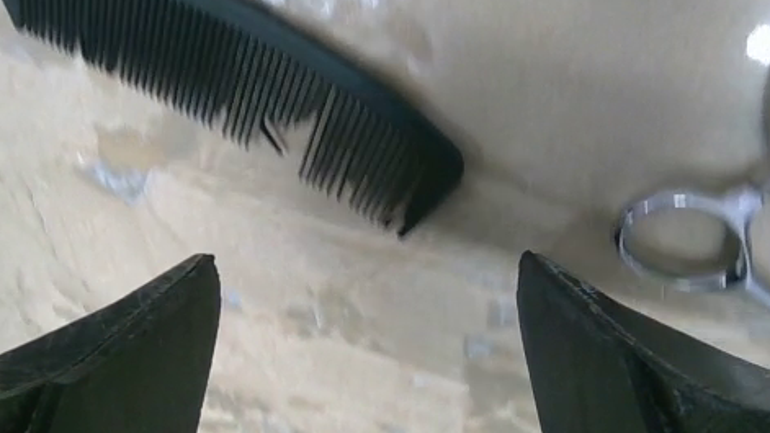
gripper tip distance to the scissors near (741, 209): 3 inches
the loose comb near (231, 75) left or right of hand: Left
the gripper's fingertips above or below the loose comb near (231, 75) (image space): Below
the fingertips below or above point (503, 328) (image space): Above
